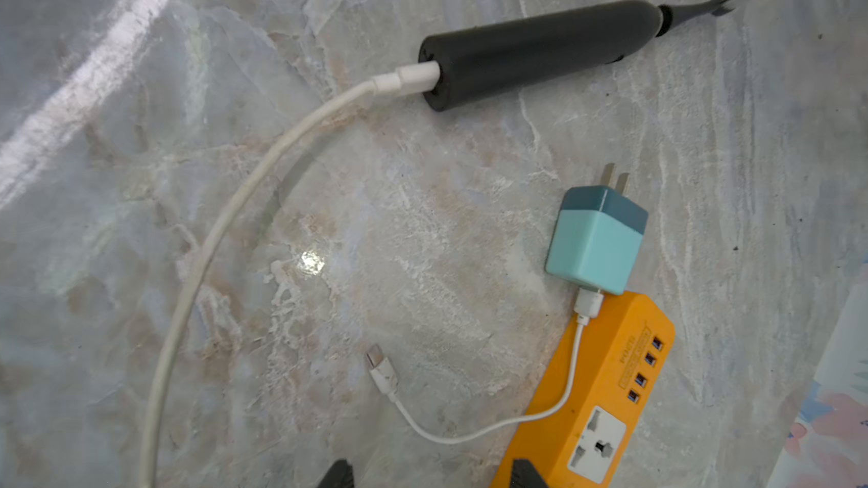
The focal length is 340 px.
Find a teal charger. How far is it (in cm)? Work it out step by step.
Location: (596, 238)
Endpoints: (555, 224), (638, 252)
Apparent size = √((638 − 555)² + (252 − 224)²) = 88 px
Physical size ≈ 4.6 cm
Distance = focal length × physical size / apparent size = 340 × 4.6 / 88 = 17.8 cm
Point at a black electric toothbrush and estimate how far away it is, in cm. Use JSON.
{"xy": [540, 49], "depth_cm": 14.5}
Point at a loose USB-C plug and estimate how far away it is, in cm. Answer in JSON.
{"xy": [382, 371], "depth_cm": 15.2}
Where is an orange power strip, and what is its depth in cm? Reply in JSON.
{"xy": [593, 399], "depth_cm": 17.8}
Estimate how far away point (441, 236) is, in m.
0.159
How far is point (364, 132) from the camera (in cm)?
13.8
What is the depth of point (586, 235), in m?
0.169
